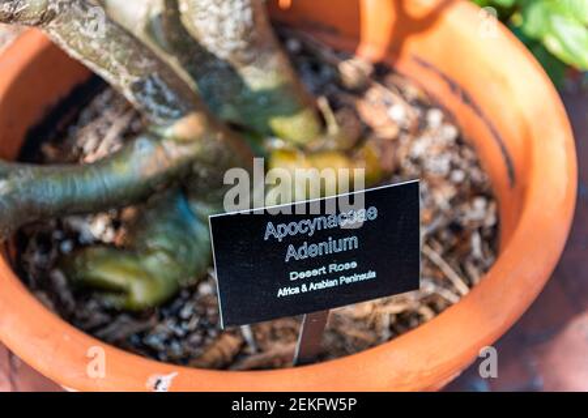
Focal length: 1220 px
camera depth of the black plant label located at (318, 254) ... 576 mm.
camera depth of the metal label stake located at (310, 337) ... 622 mm.
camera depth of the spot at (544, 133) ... 664 mm.
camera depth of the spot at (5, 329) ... 606 mm.
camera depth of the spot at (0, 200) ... 620 mm.
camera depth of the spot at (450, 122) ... 767 mm.
